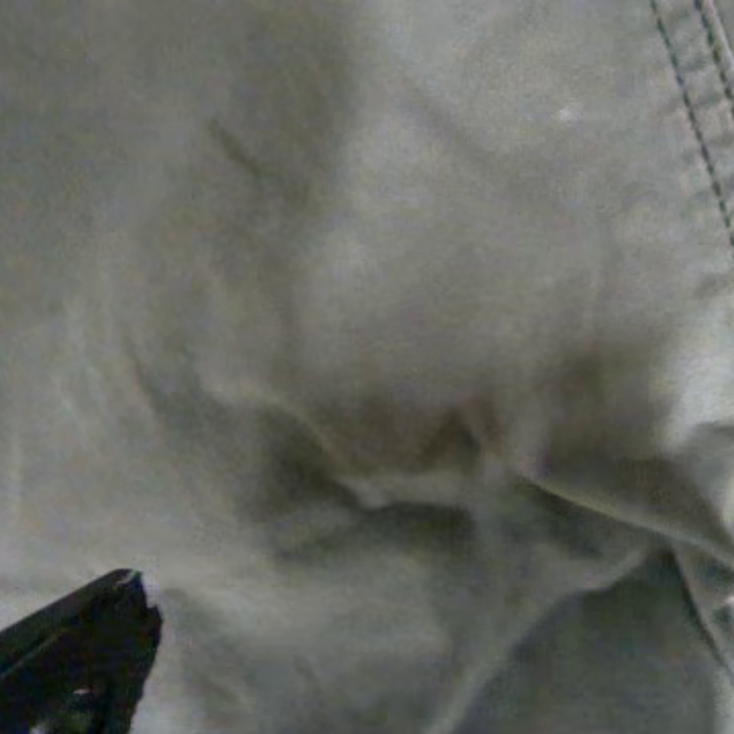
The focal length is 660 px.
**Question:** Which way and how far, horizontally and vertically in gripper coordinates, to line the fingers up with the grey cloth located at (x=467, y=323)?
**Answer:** 0.4 centimetres right; 2.2 centimetres up

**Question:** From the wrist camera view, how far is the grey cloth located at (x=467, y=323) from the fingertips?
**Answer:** Approx. 6.0 centimetres

